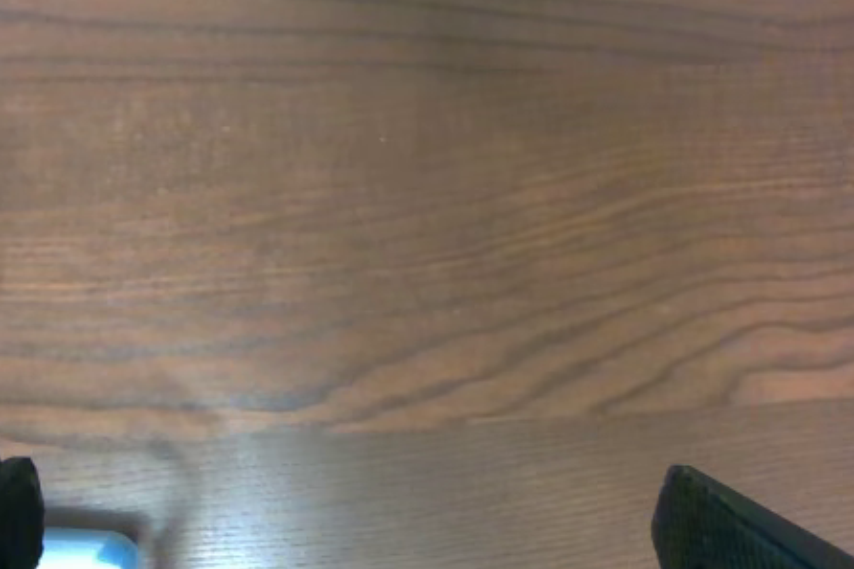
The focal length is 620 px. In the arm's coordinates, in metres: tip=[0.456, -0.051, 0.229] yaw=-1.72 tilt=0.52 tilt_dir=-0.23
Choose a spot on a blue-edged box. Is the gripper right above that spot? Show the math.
Blue-edged box: pixel (87, 566)
Going straight down, the gripper lands at: (328, 389)
Gap right in the image ≈ -0.114 m
Gap up in the image ≈ -0.081 m
Image right, in the arm's axes = (cos(yaw), sin(yaw)) = (cos(-1.72), sin(-1.72)) = (-0.149, -0.989)
Image up, in the arm's axes = (-sin(yaw), cos(yaw)) = (0.989, -0.149)
Move = gap right × image right + gap up × image up = -0.114 × (-0.149, -0.989) + (-0.081) × (0.989, -0.149) = (-0.063, 0.125) m
New position = tip + move = (0.456, -0.051) + (-0.063, 0.125) = (0.393, 0.074) m
Length of the move = √((-0.063)² + 0.125²) = 0.140 m
Lined up (within 0.02 m)? 0.140 ≥ 0.02, so no
